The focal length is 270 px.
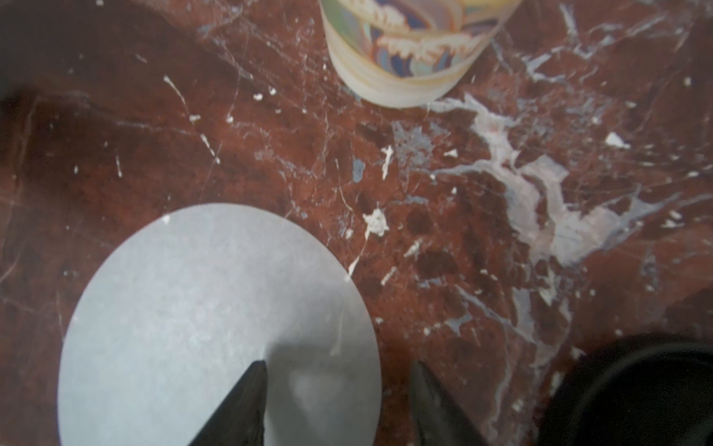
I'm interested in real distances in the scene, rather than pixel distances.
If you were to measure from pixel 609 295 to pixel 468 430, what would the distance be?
0.254ft

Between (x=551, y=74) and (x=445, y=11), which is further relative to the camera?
(x=551, y=74)

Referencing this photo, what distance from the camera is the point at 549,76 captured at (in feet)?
0.373

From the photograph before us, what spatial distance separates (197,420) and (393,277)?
0.086m

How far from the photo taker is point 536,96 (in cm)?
11.3

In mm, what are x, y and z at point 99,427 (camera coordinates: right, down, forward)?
(-95, 70, 94)

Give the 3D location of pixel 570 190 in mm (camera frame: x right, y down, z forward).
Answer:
(79, -12, 109)

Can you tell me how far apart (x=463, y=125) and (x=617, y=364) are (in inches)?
3.56

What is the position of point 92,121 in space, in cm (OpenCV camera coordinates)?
(-11.2, -4.0, 10.6)

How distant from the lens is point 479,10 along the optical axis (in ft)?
0.219

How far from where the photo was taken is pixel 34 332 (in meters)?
0.097

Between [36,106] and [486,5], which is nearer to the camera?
[486,5]

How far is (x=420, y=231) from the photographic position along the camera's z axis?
106 mm

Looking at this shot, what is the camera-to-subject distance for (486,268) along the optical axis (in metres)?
0.105

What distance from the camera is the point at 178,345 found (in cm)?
9.8

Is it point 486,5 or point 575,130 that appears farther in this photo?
point 575,130

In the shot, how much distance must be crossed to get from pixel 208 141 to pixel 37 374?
0.347 ft

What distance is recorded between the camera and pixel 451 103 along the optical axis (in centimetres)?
11.1

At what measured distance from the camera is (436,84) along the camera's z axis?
9.6 centimetres

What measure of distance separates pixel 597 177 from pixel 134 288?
0.181 metres

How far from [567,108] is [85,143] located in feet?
0.642
